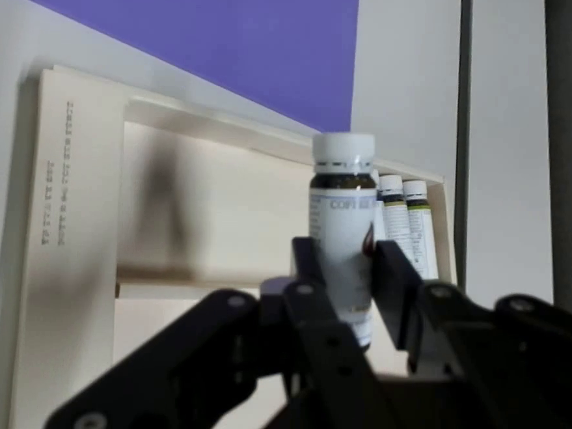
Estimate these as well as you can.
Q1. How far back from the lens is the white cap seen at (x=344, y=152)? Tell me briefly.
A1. 16.4 cm.

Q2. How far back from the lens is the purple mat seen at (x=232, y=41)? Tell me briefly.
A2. 30.0 cm.

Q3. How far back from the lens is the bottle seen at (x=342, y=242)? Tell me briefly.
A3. 16.2 cm.

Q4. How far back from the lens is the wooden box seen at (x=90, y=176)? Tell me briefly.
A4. 20.0 cm.

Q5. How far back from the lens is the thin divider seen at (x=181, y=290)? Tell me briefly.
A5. 22.3 cm.

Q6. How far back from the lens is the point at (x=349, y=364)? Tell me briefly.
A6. 9.2 cm.

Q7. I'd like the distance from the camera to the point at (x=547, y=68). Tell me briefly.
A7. Maybe 58.4 cm.

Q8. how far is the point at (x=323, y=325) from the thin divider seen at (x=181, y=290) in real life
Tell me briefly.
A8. Roughly 13.2 cm.

